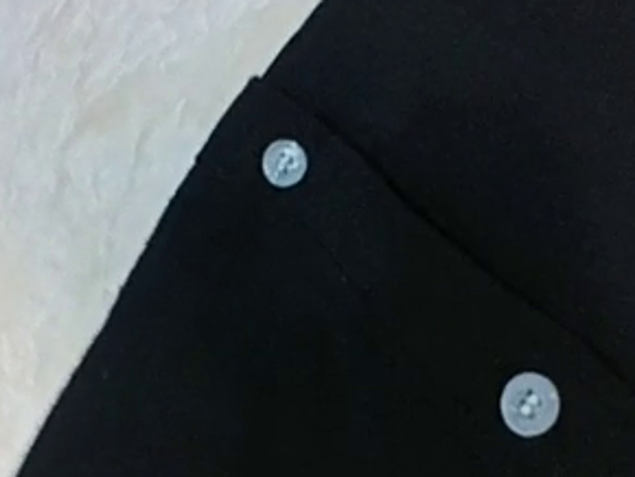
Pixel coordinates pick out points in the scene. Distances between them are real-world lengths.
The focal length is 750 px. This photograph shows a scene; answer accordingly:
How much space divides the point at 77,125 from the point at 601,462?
0.277 meters

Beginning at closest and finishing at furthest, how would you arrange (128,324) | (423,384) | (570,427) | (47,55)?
(570,427) → (423,384) → (128,324) → (47,55)

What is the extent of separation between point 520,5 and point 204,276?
104mm

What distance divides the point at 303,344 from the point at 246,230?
3.5 centimetres

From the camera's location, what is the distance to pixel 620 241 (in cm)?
13.8

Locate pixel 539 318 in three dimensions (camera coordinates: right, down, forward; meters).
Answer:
(0.044, 0.015, 0.142)

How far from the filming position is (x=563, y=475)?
0.426ft

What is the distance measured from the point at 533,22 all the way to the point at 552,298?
0.213 feet

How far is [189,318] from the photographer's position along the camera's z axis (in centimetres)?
19.3

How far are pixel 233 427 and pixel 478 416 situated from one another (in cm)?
6.5

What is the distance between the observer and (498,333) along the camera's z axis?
145mm

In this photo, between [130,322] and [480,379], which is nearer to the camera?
[480,379]

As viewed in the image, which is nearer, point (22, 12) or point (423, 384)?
point (423, 384)

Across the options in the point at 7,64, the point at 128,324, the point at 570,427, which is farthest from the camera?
the point at 7,64

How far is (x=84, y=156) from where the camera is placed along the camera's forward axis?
0.320 m

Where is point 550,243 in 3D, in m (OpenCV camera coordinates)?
(0.047, 0.000, 0.147)

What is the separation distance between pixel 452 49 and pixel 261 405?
3.82 inches

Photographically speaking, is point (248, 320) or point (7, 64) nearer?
point (248, 320)

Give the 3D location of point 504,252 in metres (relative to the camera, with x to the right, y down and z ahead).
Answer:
(0.039, 0.003, 0.152)

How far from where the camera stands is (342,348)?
167 mm

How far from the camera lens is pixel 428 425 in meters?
0.150

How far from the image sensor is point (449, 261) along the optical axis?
15.6 cm

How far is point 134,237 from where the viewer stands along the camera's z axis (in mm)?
281
